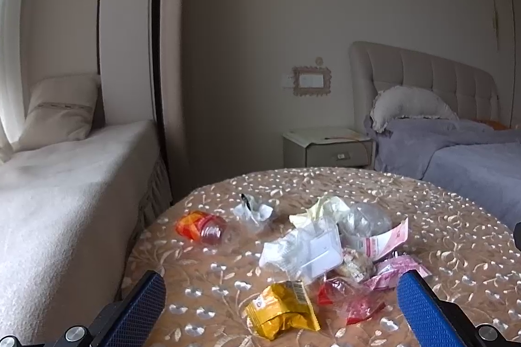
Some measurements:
What's the depth of the crumpled yellow foil wrapper located at (283, 311) in this frame?
A: 11.4 in B: 7.7 in C: 16.9 in D: 25.1 in
A
What's the depth of the small orange-labelled bottle located at (202, 226) in this frame?
A: 24.9 in B: 17.6 in
B
What's the small orange-labelled bottle located at (202, 226)'s width?
A: 4.3 in B: 2.1 in
B
